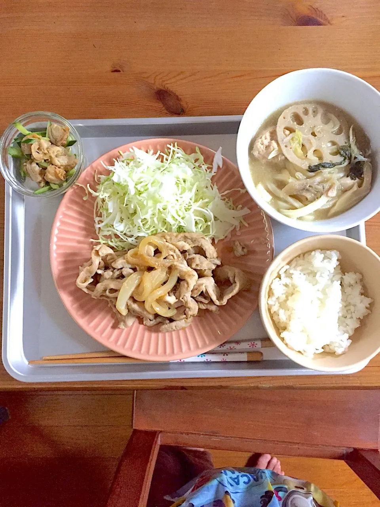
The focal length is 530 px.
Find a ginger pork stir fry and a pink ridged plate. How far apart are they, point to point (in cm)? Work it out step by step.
Ginger pork stir fry: pixel (161, 280), depth ≈ 50.6 cm
Pink ridged plate: pixel (138, 334), depth ≈ 52.5 cm
Offset in the image plane ≈ 6.1 cm
Depth offset = 52.5 - 50.6 = 1.9 cm
Total distance = √(offset in the image plane² + depth offset²) = √(6.1² + 1.9²) = 6.4 cm
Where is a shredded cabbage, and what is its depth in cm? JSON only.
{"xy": [162, 199], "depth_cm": 52.8}
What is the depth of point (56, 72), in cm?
57.5
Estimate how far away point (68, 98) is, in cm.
57.4
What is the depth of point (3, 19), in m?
0.582
